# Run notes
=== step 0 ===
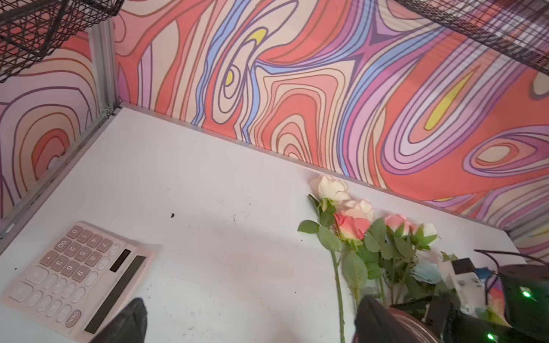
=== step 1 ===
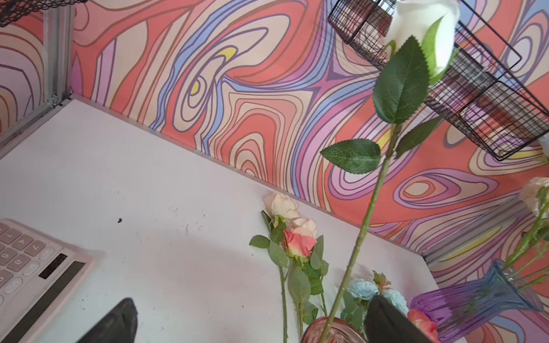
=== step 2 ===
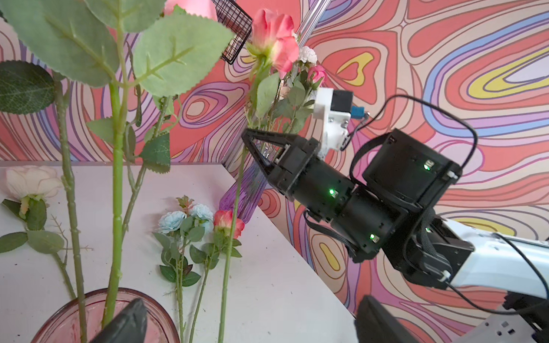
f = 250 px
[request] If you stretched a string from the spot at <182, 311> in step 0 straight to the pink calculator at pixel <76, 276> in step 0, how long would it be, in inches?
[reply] 5.8
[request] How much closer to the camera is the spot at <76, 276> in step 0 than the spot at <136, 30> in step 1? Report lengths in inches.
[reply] 6.9
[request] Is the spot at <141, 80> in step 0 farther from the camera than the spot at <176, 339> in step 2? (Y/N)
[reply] Y.
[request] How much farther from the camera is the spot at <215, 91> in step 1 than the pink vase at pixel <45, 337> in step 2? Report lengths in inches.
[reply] 16.3
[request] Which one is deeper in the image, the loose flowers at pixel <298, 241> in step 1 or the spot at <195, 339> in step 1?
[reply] loose flowers at pixel <298, 241> in step 1
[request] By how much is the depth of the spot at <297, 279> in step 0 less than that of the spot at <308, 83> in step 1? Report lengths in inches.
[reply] 4.8
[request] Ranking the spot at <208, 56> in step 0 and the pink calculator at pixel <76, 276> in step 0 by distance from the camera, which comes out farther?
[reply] spot at <208, 56> in step 0
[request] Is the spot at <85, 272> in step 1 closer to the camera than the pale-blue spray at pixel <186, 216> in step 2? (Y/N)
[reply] Y.
